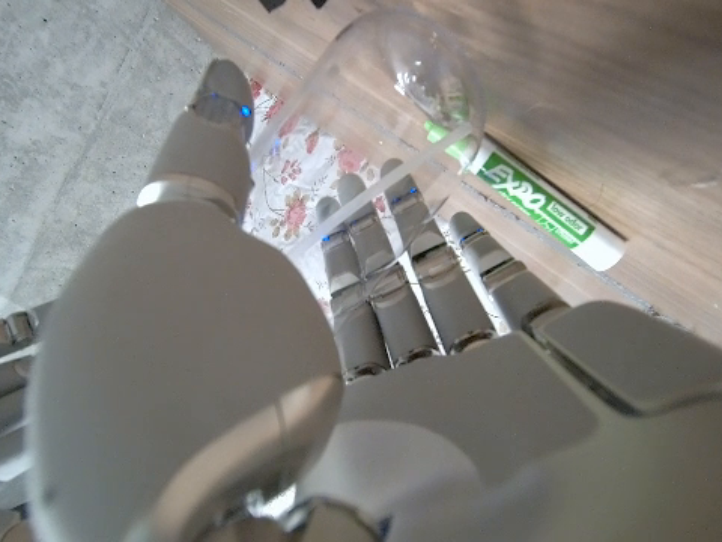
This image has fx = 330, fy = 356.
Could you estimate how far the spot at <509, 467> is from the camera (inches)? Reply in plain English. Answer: The z-distance from the camera to the spot at <509, 467> is 1.9 inches.
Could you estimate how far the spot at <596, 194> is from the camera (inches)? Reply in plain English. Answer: The z-distance from the camera to the spot at <596, 194> is 6.2 inches.
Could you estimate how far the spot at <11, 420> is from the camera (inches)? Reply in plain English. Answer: The z-distance from the camera to the spot at <11, 420> is 6.9 inches.
